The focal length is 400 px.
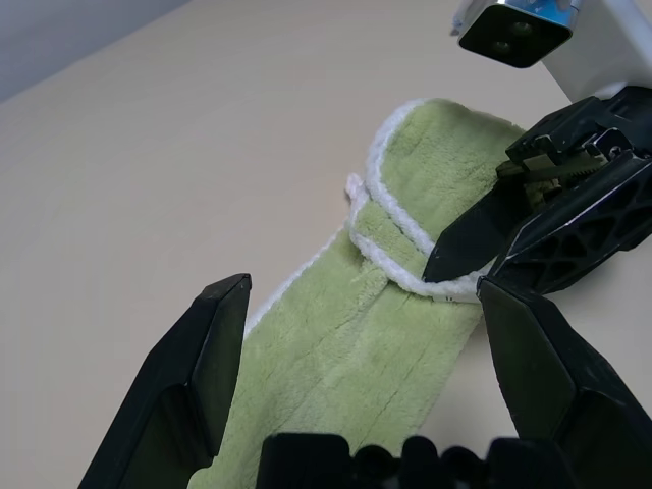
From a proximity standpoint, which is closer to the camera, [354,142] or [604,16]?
[604,16]

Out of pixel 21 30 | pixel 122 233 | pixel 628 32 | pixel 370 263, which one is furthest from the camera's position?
pixel 21 30

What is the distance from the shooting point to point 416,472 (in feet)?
0.196

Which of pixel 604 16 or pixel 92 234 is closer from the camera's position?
pixel 604 16

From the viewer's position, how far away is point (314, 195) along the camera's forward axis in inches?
12.68

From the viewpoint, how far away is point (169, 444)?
0.070 metres

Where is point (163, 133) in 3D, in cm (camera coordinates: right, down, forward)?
(-19.9, -14.1, 48.1)

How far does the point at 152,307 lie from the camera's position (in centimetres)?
28.3

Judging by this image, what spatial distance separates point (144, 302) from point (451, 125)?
0.799ft

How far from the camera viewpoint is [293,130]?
1.319 feet

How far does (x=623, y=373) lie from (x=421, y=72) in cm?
34.1

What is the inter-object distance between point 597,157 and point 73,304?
35.1cm

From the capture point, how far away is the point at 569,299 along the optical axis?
0.703ft

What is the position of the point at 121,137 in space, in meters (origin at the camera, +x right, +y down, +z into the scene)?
(-0.265, -0.146, 0.510)

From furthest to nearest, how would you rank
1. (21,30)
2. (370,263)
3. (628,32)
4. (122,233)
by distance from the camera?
(21,30), (122,233), (370,263), (628,32)

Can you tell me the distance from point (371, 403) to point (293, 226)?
15.0cm

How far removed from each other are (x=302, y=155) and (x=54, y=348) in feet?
0.810

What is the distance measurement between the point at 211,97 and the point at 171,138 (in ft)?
0.302

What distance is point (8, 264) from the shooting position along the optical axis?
0.375 metres

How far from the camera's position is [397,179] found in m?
0.247

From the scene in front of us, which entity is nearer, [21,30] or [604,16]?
[604,16]

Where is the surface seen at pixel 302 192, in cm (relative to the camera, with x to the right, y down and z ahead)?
(-2.1, -4.8, 33.0)

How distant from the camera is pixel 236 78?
0.542m
